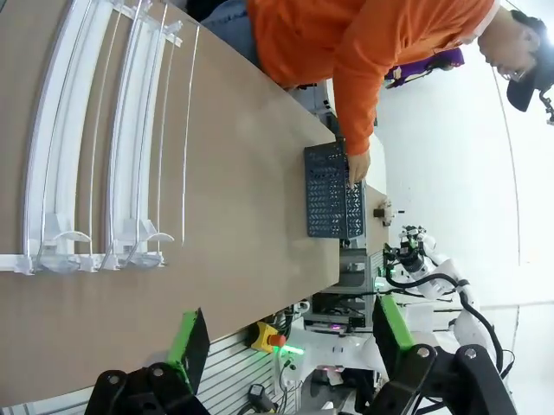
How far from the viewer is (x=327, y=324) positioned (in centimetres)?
279.2

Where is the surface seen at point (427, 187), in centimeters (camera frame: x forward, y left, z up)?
(402.9, -208.6, 35.2)

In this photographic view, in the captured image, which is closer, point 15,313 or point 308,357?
point 15,313

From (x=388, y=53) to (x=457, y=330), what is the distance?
87.7 centimetres

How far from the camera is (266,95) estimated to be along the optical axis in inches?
29.25

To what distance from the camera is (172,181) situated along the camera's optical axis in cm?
47.0

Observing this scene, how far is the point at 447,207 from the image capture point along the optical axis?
12.675 ft

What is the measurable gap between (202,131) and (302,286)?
0.544m

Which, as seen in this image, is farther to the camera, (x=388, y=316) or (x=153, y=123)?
(x=153, y=123)

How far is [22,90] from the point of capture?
248mm

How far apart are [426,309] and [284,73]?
2.355m

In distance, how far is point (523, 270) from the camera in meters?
3.226

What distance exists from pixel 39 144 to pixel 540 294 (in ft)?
15.873

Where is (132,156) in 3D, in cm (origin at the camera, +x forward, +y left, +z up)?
(39.5, 19.8, 7.7)

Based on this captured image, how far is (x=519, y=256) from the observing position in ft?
10.725

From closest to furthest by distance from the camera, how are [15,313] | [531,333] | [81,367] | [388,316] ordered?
[388,316]
[15,313]
[81,367]
[531,333]

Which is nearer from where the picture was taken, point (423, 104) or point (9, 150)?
point (9, 150)

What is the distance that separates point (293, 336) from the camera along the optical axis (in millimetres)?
1033

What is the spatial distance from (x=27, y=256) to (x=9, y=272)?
0.031 meters

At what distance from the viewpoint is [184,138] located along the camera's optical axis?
495 millimetres

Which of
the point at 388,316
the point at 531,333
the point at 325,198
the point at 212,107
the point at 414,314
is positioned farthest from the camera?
the point at 531,333

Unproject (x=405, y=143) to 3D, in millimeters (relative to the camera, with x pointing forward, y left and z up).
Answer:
(4207, -1851, 1001)

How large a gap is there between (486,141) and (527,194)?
0.942 metres
